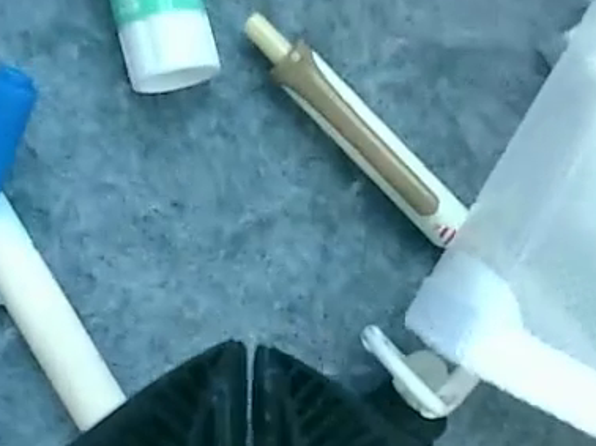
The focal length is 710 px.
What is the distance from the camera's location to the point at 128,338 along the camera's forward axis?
0.169 metres

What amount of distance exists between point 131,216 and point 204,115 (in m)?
0.029

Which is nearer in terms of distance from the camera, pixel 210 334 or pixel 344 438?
pixel 344 438

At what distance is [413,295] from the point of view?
0.166m

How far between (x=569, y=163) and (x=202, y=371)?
99 millimetres

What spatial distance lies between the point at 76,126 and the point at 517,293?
0.110m

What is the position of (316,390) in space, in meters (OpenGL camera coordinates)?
(0.003, -0.027, -0.115)

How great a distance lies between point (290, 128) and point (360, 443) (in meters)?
0.086

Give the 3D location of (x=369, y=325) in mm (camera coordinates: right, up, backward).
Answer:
(17, -24, -166)

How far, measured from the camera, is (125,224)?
0.169m

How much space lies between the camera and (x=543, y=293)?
165mm

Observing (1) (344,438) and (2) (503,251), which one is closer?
(1) (344,438)

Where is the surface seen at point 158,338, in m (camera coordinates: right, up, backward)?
(-0.033, -0.027, -0.168)

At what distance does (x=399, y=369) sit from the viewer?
159 mm

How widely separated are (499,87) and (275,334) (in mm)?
78

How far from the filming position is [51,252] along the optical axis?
169 mm

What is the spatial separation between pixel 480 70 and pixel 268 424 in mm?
97

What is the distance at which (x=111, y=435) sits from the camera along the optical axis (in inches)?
3.95

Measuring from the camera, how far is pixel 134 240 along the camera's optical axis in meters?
0.169

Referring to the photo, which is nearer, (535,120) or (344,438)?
(344,438)

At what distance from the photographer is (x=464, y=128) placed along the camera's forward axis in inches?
6.53
